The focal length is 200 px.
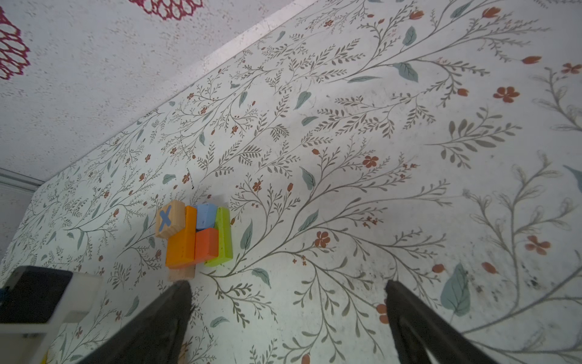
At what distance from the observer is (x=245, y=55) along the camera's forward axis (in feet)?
1.315

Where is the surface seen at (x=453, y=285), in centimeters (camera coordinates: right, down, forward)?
(12.2, 7.5, 15.0)

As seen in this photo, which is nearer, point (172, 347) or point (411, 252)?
point (172, 347)

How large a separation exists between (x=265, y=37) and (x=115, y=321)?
0.493 meters

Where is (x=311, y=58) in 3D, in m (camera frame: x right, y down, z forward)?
(0.035, -0.173, 0.316)

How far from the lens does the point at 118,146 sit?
1.584 ft

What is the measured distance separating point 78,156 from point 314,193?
760 mm

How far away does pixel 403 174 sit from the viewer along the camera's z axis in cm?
19.5

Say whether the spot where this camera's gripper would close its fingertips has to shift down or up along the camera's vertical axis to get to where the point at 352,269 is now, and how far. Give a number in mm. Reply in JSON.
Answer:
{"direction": "down", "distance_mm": 27}

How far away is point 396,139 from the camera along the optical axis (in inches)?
8.30

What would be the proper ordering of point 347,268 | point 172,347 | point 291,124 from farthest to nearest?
point 291,124 → point 347,268 → point 172,347

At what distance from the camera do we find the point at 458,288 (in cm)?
14.9

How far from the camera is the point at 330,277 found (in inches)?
7.35

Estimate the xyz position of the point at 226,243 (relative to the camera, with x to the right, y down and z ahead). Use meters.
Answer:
(-0.073, 0.072, 0.237)

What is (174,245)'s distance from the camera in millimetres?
221

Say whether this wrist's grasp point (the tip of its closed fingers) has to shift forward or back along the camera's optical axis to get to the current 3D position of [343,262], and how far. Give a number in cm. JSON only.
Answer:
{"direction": "forward", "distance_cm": 9.2}

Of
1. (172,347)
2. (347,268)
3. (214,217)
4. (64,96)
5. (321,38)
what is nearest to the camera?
(172,347)

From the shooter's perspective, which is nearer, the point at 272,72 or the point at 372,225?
the point at 372,225

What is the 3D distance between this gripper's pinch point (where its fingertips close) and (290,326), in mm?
119

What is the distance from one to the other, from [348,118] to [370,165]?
0.215 ft

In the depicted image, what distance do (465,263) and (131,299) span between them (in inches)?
15.08

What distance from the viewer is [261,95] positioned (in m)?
0.332

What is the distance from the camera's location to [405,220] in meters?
0.179

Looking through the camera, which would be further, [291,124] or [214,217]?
[291,124]

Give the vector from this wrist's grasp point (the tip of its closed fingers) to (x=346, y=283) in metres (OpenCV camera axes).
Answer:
(0.052, 0.037, 0.085)

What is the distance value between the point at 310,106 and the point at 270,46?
0.587ft

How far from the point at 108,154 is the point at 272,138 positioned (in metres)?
0.463
